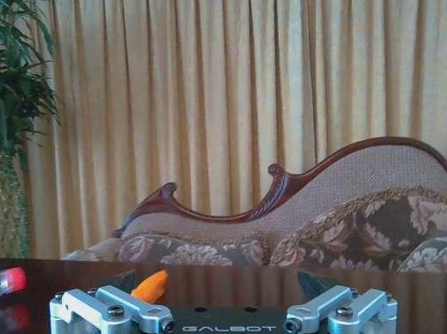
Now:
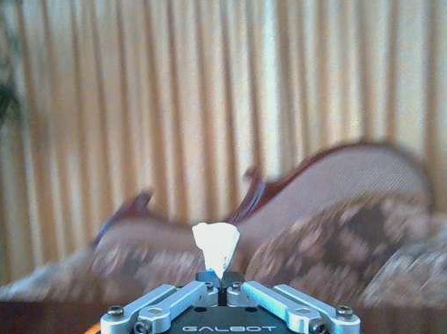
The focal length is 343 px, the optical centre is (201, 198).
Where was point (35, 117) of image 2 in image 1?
[64, 112]
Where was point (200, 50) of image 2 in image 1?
[226, 48]
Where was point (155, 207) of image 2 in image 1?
[179, 200]
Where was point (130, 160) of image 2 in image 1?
[154, 155]
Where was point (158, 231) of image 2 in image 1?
[182, 222]
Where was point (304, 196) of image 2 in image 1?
[327, 190]
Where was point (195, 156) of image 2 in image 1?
[218, 153]
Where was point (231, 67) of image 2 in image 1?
[256, 65]
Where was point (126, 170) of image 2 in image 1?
[150, 164]
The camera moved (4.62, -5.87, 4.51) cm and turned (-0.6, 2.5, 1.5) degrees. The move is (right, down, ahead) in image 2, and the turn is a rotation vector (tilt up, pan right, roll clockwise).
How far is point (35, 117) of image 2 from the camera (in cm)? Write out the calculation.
Match in image 1: (64, 112)
Lens distortion: small
With the camera's turn undone = (64, 112) rotated by (0.6, -2.5, -1.5) degrees = (44, 110)
Disparity in x = 44 - 35 = 9 px, too small to triangulate
Depth ≈ 242.0 cm
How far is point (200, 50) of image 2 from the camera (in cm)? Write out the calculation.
Match in image 1: (226, 48)
Lens distortion: small
With the camera's turn undone = (226, 48) rotated by (0.6, -2.5, -1.5) degrees = (207, 44)
Disparity in x = 207 - 200 = 7 px, too small to triangulate
Depth ≈ 216.0 cm
